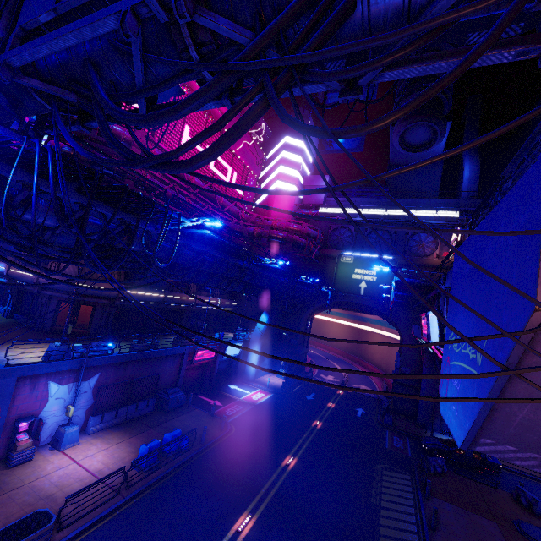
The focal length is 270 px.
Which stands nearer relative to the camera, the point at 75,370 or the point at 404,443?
the point at 75,370

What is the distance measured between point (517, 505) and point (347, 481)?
37.7 feet

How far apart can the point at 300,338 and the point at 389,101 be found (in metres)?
44.2

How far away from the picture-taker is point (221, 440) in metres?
19.0

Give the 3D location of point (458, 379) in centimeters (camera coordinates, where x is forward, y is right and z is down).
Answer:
(786, 546, 318)

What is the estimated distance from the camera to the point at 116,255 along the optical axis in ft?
39.8

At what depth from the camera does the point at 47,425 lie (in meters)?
15.0

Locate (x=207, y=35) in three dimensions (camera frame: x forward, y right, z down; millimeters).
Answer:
(4391, -1022, -3821)

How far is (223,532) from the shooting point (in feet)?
38.9

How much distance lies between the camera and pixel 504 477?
2155cm

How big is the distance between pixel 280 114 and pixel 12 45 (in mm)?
6624

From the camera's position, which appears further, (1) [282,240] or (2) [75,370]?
(1) [282,240]

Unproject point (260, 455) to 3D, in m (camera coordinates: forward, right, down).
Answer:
(18.22, -0.65, 12.44)

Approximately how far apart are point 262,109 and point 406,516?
20.9m

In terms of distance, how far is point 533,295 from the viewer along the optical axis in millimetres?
4258

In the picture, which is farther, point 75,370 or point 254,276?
point 254,276

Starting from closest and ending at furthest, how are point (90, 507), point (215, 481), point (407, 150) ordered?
point (90, 507) → point (215, 481) → point (407, 150)

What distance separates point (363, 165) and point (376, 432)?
41.3 metres

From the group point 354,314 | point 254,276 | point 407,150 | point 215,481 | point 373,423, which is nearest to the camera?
point 215,481

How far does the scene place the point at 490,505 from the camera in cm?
1720

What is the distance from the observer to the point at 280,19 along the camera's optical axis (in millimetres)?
3650

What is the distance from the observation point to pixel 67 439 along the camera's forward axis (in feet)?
49.2

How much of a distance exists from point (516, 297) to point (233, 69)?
6032 millimetres
